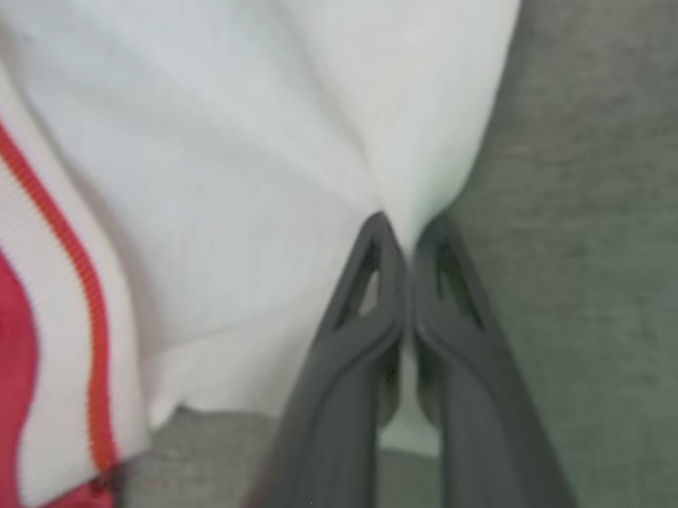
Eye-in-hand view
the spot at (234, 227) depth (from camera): 4.4 in.
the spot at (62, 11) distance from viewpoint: 4.6 in.
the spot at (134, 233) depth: 4.6 in.
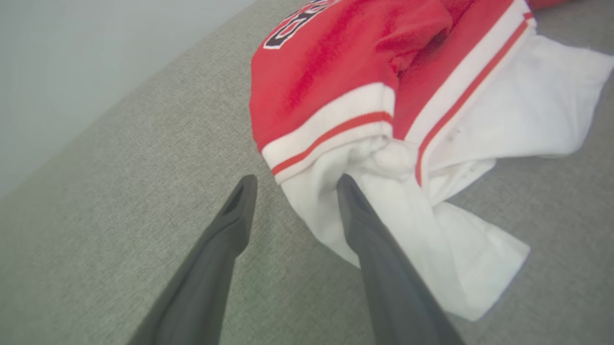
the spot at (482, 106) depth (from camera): 4.5 in.
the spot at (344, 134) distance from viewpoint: 3.7 in.
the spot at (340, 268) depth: 4.8 in.
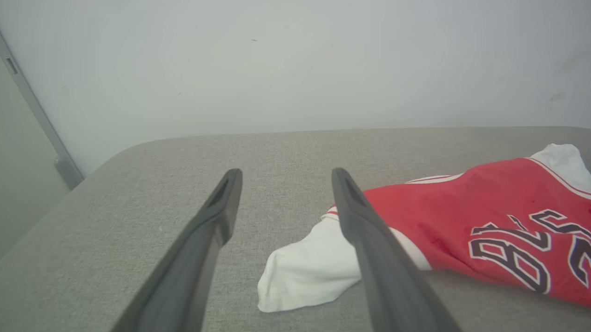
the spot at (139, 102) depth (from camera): 23.2 in.
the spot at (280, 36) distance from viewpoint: 20.3 in.
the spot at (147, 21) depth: 19.2 in.
